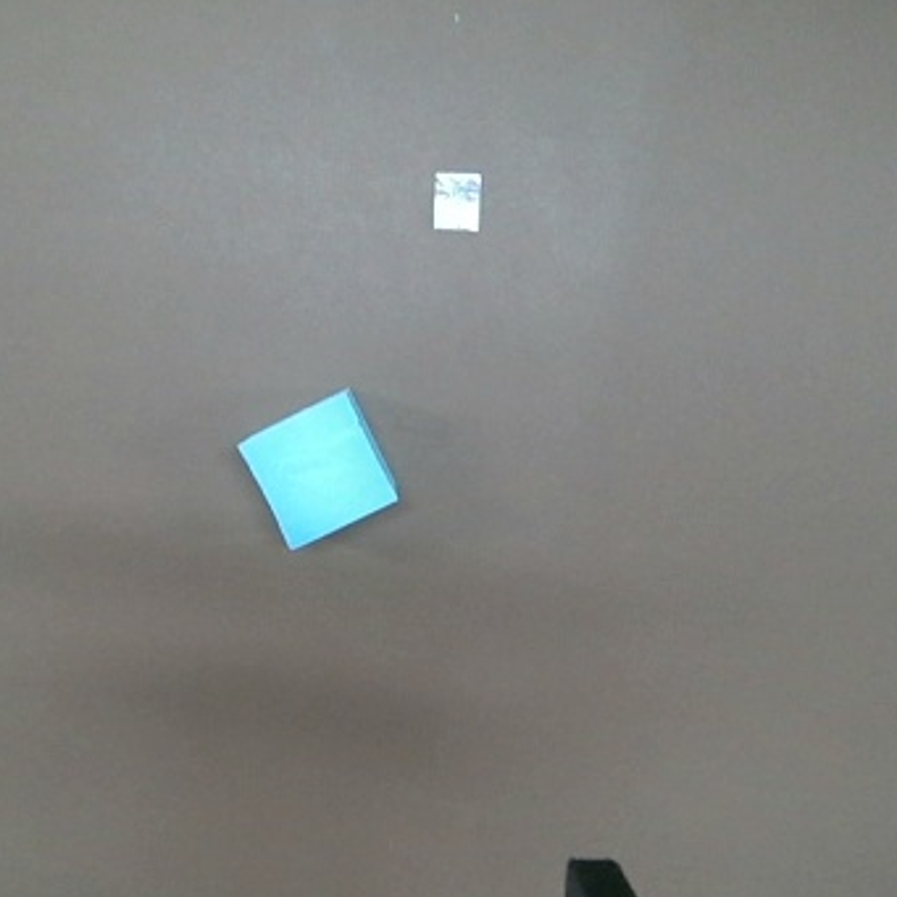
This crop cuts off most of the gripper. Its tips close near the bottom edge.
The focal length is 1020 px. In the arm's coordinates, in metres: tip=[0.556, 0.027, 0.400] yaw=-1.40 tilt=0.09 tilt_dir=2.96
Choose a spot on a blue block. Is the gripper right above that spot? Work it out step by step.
Blue block: pixel (319, 469)
Going straight down, the gripper lands at: (332, 496)
Offset right in the image ≈ -0.006 m
Offset up in the image ≈ 0.013 m
Image right, in the arm's axes = (cos(yaw), sin(yaw)) = (cos(-1.40), sin(-1.40)) = (0.170, -0.985)
Image up, in the arm's axes = (-sin(yaw), cos(yaw)) = (0.985, 0.170)
Move = offset right × image right + offset up × image up = -0.006 × (0.170, -0.985) + 0.013 × (0.985, 0.170) = (0.012, 0.008) m
Goal = tip + move = (0.556, 0.027) + (0.012, 0.008) = (0.568, 0.035) m
Length of the move = √(0.012² + 0.008²) = 0.014 m
Lined up (within 0.02 m)? 0.014 < 0.02, so yes
